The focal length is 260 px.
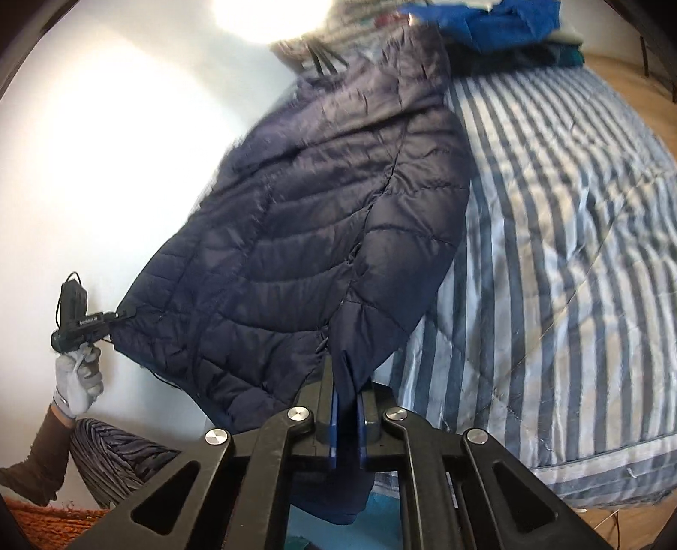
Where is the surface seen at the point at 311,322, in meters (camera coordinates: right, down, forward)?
(-0.023, 0.040, 0.218)

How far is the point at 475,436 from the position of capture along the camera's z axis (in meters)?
0.060

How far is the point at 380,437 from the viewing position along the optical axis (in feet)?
0.228

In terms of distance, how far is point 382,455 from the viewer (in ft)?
0.205

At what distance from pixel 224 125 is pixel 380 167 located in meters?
0.744

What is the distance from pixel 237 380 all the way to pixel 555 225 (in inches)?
12.33

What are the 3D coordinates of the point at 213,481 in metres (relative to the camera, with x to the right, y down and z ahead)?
(-0.032, 0.051, 0.045)

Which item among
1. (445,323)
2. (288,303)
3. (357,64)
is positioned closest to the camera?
(445,323)

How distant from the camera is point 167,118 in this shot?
0.542 meters

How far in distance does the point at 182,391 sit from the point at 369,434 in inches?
25.17

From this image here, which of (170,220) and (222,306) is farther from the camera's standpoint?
(170,220)

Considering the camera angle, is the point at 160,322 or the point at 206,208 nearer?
the point at 160,322

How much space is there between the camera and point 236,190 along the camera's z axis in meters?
0.439

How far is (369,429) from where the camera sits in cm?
7.1

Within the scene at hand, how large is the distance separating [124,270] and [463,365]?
631mm

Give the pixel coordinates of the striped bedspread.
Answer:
[575, 235]

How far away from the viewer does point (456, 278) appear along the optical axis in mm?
195

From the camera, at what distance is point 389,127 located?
287mm
